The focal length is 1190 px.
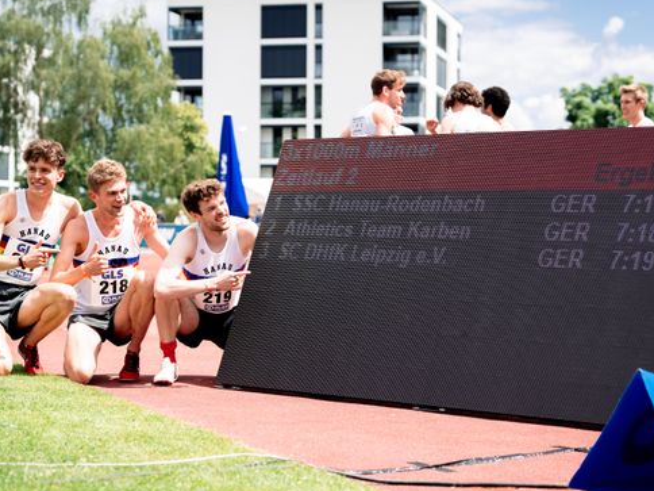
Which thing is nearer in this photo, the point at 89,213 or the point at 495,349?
the point at 495,349

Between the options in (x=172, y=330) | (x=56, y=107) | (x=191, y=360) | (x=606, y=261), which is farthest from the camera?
(x=56, y=107)

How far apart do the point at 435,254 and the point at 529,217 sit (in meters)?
0.66

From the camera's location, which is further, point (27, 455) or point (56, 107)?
point (56, 107)

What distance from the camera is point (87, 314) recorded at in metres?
8.45

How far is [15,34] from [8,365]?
4058cm

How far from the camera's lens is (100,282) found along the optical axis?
8.39m

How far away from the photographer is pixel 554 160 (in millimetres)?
7163

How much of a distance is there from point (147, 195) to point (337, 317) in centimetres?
5488

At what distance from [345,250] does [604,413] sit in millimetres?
2182

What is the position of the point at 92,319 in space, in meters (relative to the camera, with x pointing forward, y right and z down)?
(8.44, -1.66, 0.53)

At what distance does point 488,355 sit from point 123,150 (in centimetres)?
4240

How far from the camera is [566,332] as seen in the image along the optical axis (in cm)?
678

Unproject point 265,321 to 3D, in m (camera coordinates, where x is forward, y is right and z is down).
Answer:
(8.10, -0.42, 0.52)

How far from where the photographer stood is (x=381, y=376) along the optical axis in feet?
24.5

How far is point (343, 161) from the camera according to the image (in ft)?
26.7

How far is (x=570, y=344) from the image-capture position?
673 centimetres

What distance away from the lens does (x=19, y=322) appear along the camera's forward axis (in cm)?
832

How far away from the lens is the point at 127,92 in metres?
48.7

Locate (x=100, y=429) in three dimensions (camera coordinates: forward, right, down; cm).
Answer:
(589, -112, 91)

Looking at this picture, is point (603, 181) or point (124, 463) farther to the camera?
point (603, 181)

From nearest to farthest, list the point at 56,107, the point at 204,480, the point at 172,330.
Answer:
the point at 204,480
the point at 172,330
the point at 56,107

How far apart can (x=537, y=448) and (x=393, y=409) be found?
55.9 inches
